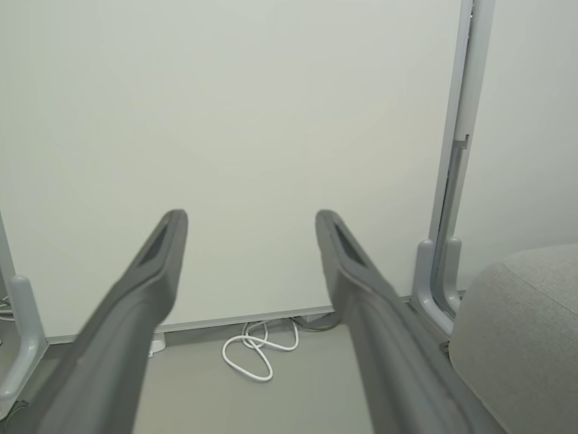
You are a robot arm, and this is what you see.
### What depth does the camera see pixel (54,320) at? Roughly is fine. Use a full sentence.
The range from the camera to pixel (54,320) is 73 cm.

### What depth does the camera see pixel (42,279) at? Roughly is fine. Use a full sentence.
The range from the camera to pixel (42,279) is 69 cm.

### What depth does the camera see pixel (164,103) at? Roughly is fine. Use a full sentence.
The range from the camera to pixel (164,103) is 62 cm.

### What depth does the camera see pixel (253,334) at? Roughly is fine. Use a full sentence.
The range from the camera to pixel (253,334) is 89 cm.

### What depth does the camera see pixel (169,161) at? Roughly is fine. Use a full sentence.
The range from the camera to pixel (169,161) is 66 cm.

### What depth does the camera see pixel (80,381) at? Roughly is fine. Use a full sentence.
The range from the camera to pixel (80,381) is 6 cm.

